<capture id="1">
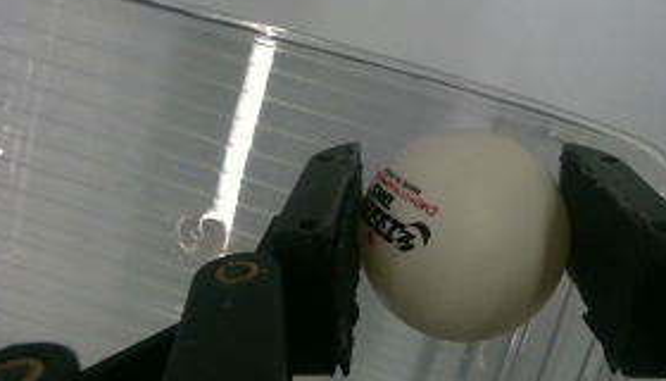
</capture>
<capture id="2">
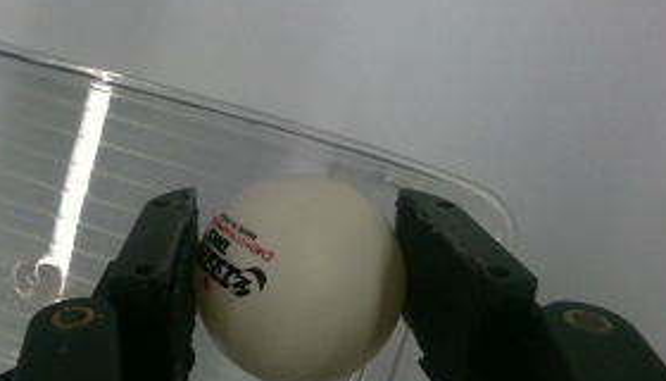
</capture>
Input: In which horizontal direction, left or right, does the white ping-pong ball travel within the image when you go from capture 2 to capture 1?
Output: right
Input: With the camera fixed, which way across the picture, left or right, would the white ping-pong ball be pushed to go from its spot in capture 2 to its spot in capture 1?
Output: right
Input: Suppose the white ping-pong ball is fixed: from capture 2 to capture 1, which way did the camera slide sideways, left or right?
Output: left
